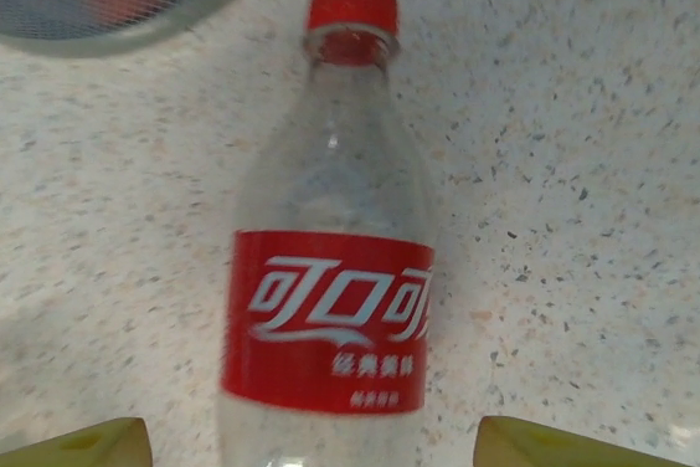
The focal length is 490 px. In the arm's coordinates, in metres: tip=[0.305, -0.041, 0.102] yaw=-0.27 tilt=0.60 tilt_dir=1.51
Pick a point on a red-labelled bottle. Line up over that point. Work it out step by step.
Red-labelled bottle: at (328, 319)
Spot straight below the gripper: (327, 415)
Gap right in the picture ≈ 0.001 m
Gap up in the picture ≈ 0.024 m
Picture right, in the arm's axes = (cos(yaw), sin(yaw)) = (cos(-0.27), sin(-0.27)) = (0.964, -0.267)
Picture up, in the arm's axes = (-sin(yaw), cos(yaw)) = (0.267, 0.964)
Move = gap right × picture right + gap up × picture up = 0.001 × (0.964, -0.267) + 0.024 × (0.267, 0.964) = (0.007, 0.023) m
Target = tip + move = (0.305, -0.041) + (0.007, 0.023) = (0.312, -0.018) m
Distance to move = √(0.007² + 0.023²) = 0.024 m
Lined up before the move (within 0.02 m)? 0.024 ≥ 0.02, so no
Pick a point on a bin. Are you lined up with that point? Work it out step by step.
Bin: at (80, 3)
Spot straight below the gripper: (327, 415)
Gap right in the picture ≈ -0.096 m
Gap up in the picture ≈ 0.143 m
Picture right, in the arm's axes = (cos(yaw), sin(yaw)) = (cos(-0.27), sin(-0.27)) = (0.964, -0.267)
Picture up, in the arm's axes = (-sin(yaw), cos(yaw)) = (0.267, 0.964)
Move = gap right × picture right + gap up × picture up = -0.096 × (0.964, -0.267) + 0.143 × (0.267, 0.964) = (-0.054, 0.163) m
Target = tip + move = (0.305, -0.041) + (-0.054, 0.163) = (0.251, 0.122) m
Distance to move = √((-0.054)² + 0.163²) = 0.172 m
Lined up (within 0.02 m)? 0.172 ≥ 0.02, so no
